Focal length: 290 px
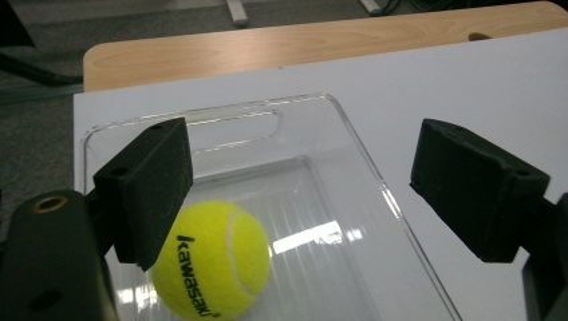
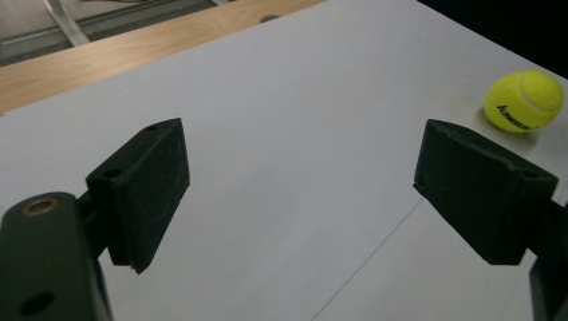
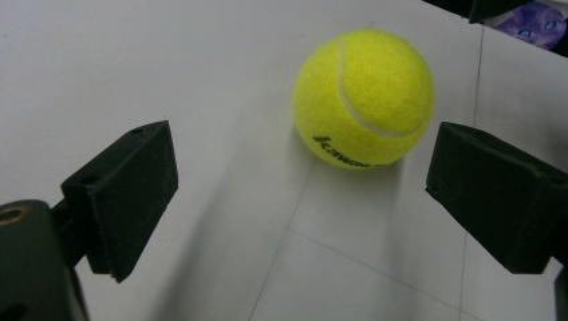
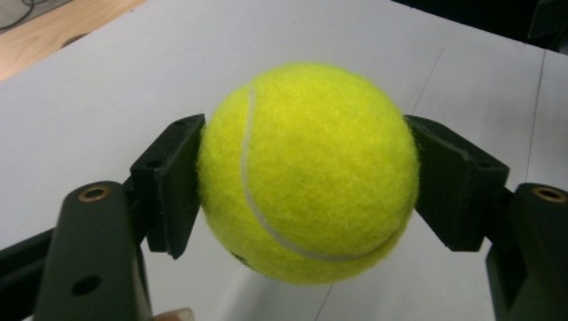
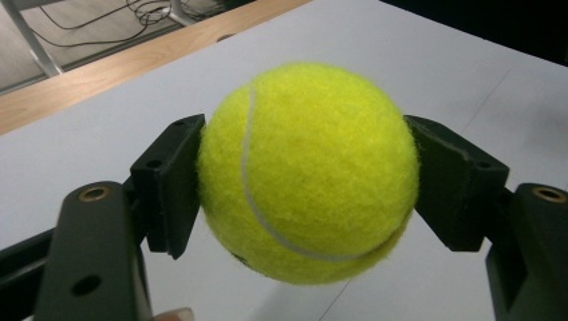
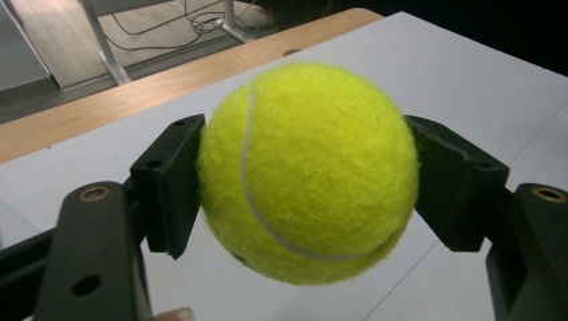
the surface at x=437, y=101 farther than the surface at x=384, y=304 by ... 166 mm
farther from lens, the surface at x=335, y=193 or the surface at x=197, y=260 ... the surface at x=197, y=260
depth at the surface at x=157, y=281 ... 202 mm
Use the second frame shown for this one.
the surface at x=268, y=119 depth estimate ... 294 mm
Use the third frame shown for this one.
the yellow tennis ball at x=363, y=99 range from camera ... 115 mm
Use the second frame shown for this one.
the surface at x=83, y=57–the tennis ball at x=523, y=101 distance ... 491 mm
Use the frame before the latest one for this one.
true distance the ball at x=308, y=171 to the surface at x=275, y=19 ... 429 mm
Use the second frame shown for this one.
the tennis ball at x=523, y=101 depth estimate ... 293 mm
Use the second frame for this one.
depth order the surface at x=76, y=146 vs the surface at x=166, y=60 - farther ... the surface at x=166, y=60
